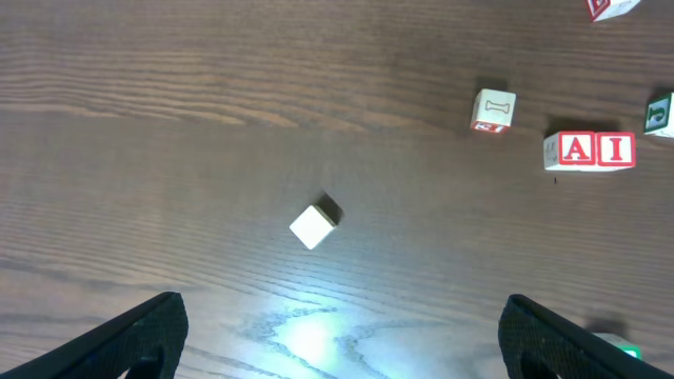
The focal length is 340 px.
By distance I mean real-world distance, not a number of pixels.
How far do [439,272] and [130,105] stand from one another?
0.390m

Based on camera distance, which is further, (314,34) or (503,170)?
(314,34)

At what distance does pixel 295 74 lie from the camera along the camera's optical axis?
0.366 m

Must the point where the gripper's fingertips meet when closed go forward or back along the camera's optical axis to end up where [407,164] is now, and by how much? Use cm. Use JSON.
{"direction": "forward", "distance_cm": 24.6}

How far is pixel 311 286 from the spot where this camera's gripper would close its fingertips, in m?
0.263

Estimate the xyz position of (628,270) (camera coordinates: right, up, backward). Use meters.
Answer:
(0.260, -0.072, -0.304)

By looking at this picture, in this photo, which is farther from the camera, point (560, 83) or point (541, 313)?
point (560, 83)

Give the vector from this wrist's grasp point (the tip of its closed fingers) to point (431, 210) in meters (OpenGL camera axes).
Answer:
(0.090, 0.014, -0.240)

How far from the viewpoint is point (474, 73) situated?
0.338 meters

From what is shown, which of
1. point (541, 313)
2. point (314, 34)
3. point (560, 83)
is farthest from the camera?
point (314, 34)

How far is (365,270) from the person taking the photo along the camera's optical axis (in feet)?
1.118

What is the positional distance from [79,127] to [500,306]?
0.504 m

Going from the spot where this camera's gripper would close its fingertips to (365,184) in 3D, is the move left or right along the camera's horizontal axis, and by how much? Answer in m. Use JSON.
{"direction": "right", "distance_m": 0.027}

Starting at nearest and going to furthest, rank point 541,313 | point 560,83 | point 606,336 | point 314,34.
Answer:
point 541,313
point 606,336
point 560,83
point 314,34

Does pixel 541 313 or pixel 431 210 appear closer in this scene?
pixel 541 313

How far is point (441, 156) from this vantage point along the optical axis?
1.105ft

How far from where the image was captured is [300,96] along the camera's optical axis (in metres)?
0.364

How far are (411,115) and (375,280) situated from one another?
0.554 feet

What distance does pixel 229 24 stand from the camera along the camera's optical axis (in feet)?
1.257

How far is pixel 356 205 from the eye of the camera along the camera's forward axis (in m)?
0.347

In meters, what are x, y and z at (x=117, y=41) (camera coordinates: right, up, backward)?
(-0.266, 0.177, -0.404)

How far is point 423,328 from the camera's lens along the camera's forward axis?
328 mm

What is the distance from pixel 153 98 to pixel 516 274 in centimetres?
42.9

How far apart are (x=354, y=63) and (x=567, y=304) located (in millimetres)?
309

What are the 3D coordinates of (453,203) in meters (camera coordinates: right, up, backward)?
(0.110, -0.014, -0.332)

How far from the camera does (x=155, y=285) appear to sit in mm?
375

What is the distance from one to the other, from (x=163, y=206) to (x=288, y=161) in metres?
0.151
